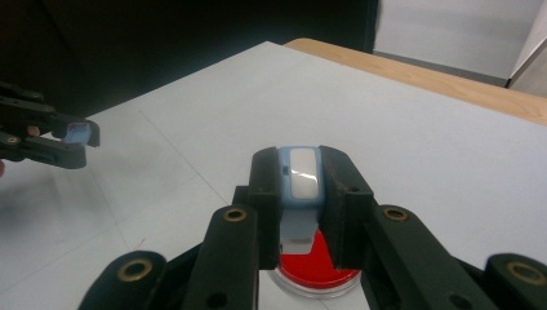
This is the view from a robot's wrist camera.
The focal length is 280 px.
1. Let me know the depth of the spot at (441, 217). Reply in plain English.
Estimated at 22.8 centimetres.
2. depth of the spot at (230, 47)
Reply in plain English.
The depth is 104.1 centimetres.
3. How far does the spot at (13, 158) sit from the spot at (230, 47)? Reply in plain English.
Somewhere around 91.9 centimetres.
